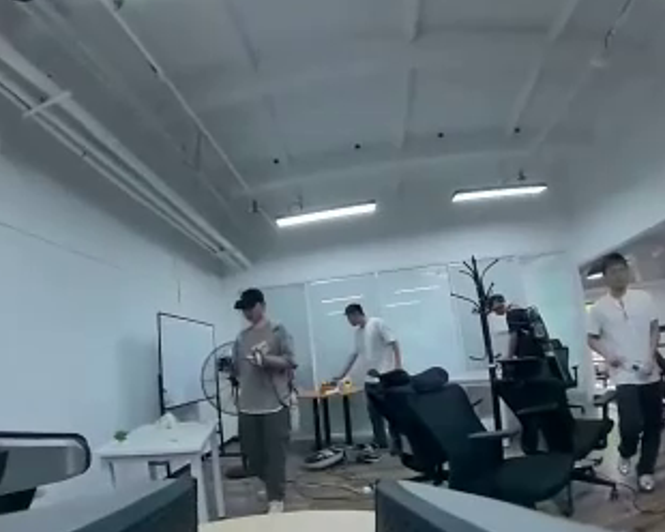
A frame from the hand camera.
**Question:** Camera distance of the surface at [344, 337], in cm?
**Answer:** 470.9 cm.

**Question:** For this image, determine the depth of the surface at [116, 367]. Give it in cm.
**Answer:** Approximately 232.8 cm.

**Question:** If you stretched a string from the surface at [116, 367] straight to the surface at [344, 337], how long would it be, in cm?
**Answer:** My estimate is 314.7 cm.

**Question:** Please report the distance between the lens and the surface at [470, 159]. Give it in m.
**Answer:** That's 4.280 m.

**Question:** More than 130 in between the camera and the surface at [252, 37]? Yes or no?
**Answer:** no

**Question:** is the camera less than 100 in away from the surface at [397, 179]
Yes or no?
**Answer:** no

